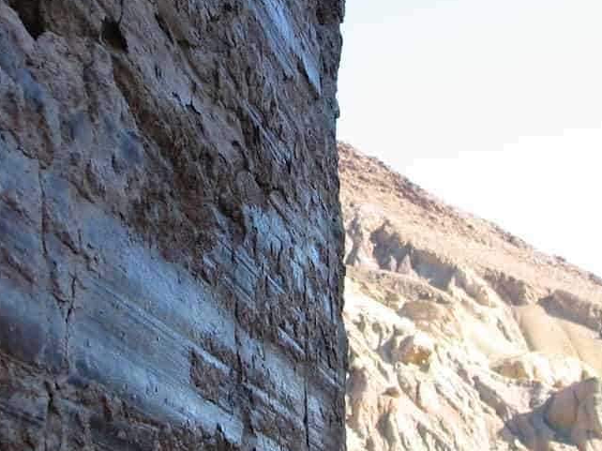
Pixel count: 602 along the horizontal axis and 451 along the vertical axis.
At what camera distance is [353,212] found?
5087cm

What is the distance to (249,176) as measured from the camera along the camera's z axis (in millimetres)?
3634

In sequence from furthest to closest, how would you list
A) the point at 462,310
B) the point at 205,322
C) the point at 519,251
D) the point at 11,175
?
1. the point at 519,251
2. the point at 462,310
3. the point at 205,322
4. the point at 11,175

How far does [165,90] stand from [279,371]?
1.20 m

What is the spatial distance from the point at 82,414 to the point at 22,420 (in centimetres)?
23

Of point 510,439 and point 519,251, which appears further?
point 519,251

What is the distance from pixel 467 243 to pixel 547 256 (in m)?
9.48

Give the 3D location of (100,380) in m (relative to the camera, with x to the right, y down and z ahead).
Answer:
(-0.45, 0.35, 2.37)

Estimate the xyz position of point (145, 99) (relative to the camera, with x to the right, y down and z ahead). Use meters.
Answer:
(-0.42, -0.34, 2.83)

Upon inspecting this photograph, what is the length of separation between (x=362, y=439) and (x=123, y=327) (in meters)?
22.5

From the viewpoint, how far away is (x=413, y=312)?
35.0m

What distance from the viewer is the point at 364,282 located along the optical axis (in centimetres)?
3610

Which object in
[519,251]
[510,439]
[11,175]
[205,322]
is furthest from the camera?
[519,251]

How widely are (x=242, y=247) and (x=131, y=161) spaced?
2.79 ft

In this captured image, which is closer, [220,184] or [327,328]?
[220,184]

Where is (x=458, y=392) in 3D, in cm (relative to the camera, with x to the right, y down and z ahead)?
(425, 454, 2952)

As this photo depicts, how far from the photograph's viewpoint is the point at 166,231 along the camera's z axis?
113 inches

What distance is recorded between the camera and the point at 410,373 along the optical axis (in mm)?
27763

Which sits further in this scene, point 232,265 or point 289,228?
point 289,228

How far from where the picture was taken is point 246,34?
376cm

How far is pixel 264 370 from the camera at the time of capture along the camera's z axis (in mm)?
3547

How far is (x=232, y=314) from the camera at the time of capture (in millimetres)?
3289

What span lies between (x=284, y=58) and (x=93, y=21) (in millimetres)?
1750
